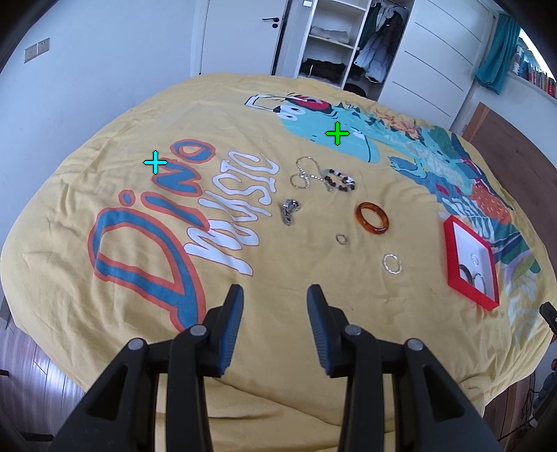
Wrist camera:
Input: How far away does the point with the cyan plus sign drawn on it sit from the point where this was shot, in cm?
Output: Estimated at 37.7 cm.
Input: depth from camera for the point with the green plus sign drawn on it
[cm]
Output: Close to 60.5 cm.
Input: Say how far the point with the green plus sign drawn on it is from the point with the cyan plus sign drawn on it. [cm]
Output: Roughly 53.1 cm in a straight line.
